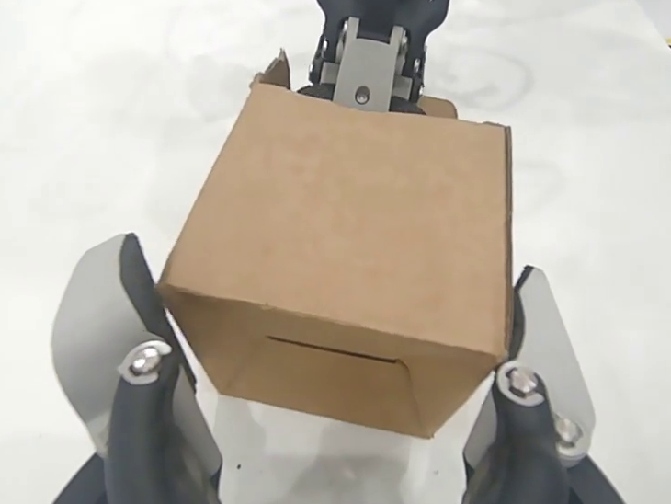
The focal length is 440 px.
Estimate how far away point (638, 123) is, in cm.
27.0
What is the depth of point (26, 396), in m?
0.159
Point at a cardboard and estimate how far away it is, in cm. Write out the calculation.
Location: (338, 275)
Edges: (188, 217), (509, 285)
Span in the image = sqrt((509 - 188)^2 + (285 - 217)^2) = 328 px
Actual span: about 7.5 cm
Distance from the camera = focal length * actual span / span in the image = 440 * 7.5 / 328 = 10.1 cm
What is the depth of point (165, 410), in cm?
7.9
